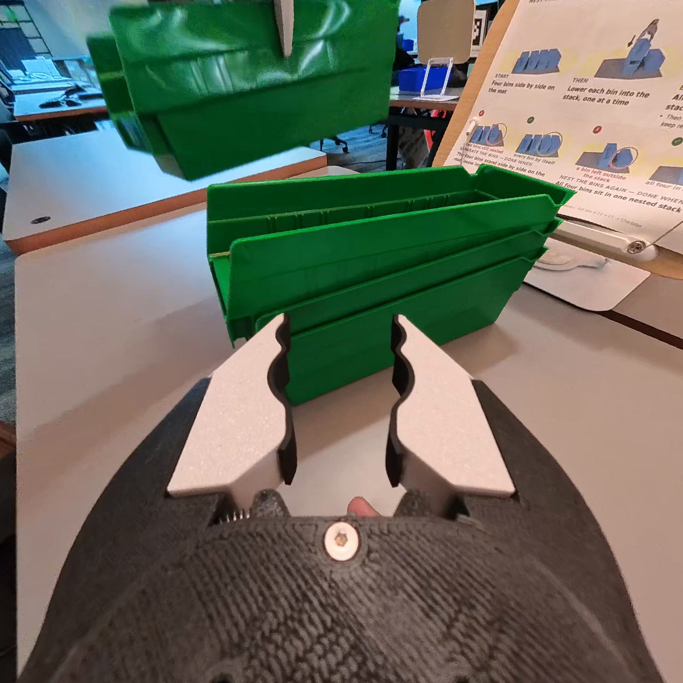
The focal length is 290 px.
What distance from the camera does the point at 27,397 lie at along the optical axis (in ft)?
1.00

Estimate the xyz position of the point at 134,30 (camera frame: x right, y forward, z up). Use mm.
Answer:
(-135, 187, 203)

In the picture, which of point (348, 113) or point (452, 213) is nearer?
point (452, 213)

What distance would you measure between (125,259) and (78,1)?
24.409 feet

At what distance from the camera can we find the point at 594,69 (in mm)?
285

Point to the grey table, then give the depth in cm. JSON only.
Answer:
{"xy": [111, 332], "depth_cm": 37.2}

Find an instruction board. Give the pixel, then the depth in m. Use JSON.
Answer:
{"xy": [576, 111], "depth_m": 0.298}

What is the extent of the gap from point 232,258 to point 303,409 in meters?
0.17

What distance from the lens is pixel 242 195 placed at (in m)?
0.23

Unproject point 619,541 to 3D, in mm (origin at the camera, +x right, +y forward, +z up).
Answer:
(191, 197, -138)

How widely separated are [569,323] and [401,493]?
0.969ft

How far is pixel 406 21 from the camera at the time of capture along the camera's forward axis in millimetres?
4527

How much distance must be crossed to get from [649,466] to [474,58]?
2282 millimetres

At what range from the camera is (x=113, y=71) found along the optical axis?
0.25 meters

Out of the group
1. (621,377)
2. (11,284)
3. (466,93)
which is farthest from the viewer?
(11,284)

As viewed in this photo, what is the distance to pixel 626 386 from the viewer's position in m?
0.28

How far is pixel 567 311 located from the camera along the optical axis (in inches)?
14.26

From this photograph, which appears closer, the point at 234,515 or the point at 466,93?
the point at 234,515

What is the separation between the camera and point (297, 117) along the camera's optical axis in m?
0.28
